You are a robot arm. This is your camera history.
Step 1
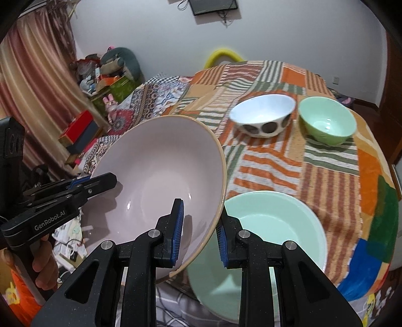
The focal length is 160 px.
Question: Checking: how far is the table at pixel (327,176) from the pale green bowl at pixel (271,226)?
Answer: About 13.7cm.

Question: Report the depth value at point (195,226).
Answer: Roughly 12.5cm.

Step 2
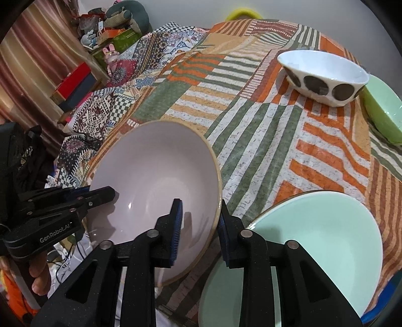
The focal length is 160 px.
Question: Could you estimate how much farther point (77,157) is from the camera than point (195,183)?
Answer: 28.2cm farther.

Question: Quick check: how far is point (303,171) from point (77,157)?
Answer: roughly 59.5cm

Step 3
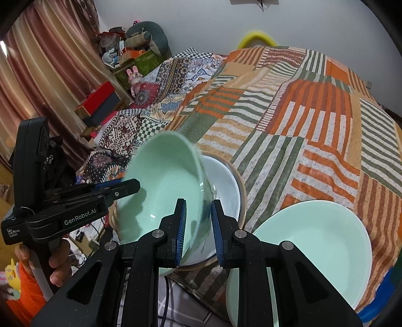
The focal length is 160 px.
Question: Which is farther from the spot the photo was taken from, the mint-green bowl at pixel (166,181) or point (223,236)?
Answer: The mint-green bowl at pixel (166,181) lies farther out.

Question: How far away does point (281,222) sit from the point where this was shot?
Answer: Its depth is about 15.0cm.

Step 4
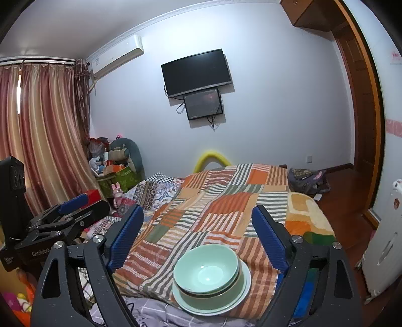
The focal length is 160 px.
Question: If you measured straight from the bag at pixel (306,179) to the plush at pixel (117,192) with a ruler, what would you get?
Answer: Roughly 178.7cm.

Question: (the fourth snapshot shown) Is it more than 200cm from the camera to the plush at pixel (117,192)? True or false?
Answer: False.

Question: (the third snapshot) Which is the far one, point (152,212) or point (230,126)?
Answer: Point (230,126) is the farther one.

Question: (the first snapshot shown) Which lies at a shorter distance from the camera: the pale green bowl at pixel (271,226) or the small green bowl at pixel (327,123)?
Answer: It looks like the pale green bowl is nearer.

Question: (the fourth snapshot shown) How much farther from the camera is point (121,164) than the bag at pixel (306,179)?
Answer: Something like 53.3cm.

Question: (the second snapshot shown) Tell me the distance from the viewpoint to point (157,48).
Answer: Its depth is about 61.4cm.

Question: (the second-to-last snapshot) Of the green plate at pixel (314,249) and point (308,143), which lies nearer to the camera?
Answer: The green plate at pixel (314,249) is closer to the camera.

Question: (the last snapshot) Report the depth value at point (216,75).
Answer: Close to 143.7cm.

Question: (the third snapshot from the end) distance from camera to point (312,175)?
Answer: 11.8cm or so.

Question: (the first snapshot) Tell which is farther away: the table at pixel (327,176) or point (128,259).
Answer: The table at pixel (327,176) is farther.

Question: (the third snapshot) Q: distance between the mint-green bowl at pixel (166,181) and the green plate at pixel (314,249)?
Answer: 19.7cm

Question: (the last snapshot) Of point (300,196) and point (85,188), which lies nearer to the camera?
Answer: Point (300,196) is closest.

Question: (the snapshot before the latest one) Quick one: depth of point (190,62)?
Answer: I'd say 74.2cm.

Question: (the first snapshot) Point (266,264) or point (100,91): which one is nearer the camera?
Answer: Point (266,264) is closest.

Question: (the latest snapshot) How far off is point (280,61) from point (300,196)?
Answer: About 162.3cm, straight-line.

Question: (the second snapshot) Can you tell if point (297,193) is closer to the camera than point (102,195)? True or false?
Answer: True.

